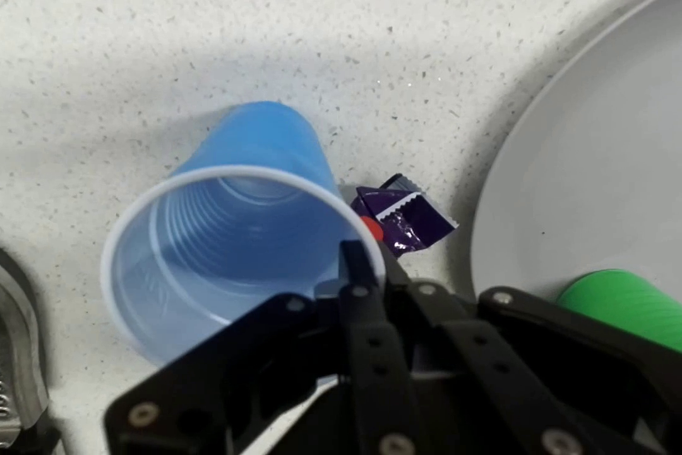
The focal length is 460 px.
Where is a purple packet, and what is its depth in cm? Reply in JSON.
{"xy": [405, 220], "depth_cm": 23.6}
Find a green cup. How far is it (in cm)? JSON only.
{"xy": [610, 296], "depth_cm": 26.1}
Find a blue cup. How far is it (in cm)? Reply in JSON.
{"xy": [228, 236], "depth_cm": 21.8}
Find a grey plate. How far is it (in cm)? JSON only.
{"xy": [579, 210], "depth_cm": 26.2}
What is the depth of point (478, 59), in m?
0.226
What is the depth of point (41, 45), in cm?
22.2
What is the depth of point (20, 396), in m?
0.277
